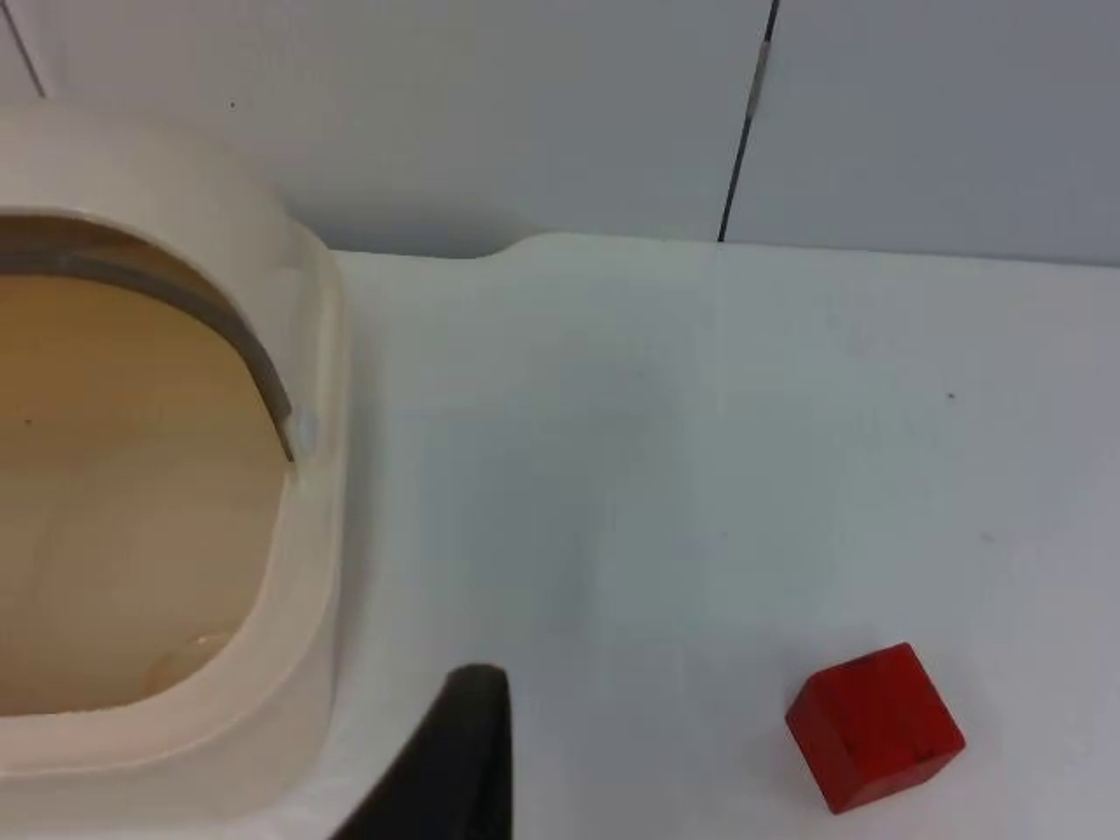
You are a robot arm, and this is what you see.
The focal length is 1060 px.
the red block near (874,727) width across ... 69 millimeters
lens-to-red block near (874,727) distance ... 449 millimeters
